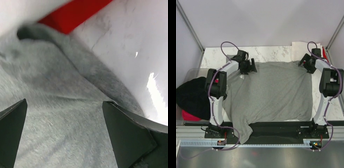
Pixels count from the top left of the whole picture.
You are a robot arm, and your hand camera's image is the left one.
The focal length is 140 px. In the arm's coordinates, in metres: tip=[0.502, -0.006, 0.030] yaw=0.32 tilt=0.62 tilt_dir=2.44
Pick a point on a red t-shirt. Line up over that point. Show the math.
Red t-shirt: pixel (74, 14)
Going straight down, the gripper lands at: (67, 100)
Error right in the image: about 0.011 m
Error up in the image: about 0.086 m
Image right, in the arm's axes = (cos(yaw), sin(yaw)) = (cos(0.32), sin(0.32)) = (0.949, 0.315)
Image up, in the arm's axes = (-sin(yaw), cos(yaw)) = (-0.315, 0.949)
Move = error right * image right + error up * image up = 0.011 * (0.949, 0.315) + 0.086 * (-0.315, 0.949) = (-0.017, 0.085) m
New position = tip + move = (0.502, -0.006) + (-0.017, 0.085) = (0.485, 0.079) m
Length of the move = sqrt((-0.017)^2 + 0.085^2) = 0.087 m
Lined up before moving (within 0.02 m)? 0.087 >= 0.02, so no
